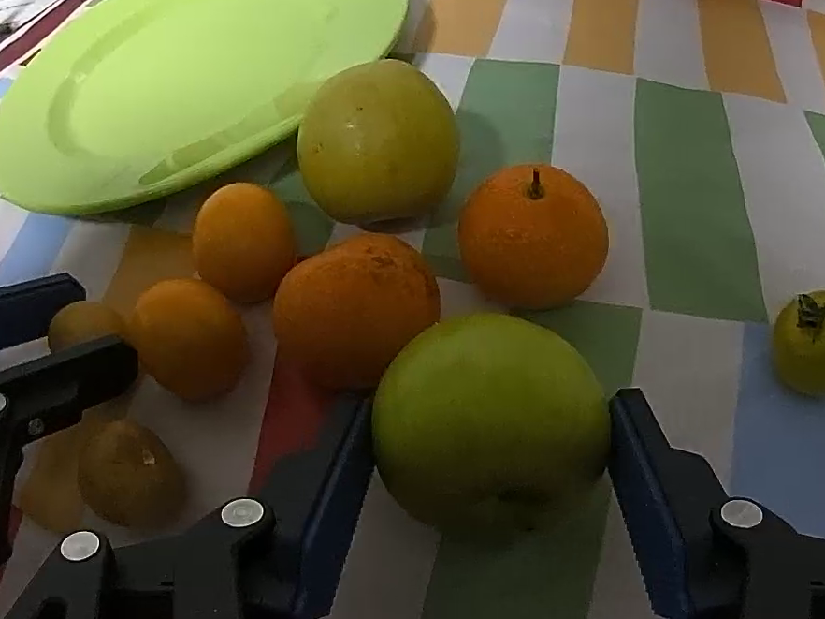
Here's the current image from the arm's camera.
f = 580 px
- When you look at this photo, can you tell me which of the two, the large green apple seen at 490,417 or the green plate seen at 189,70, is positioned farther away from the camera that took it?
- The green plate
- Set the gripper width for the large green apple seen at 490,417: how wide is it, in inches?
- 1.8 in
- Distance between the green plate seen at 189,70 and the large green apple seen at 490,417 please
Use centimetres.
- 23.0 cm
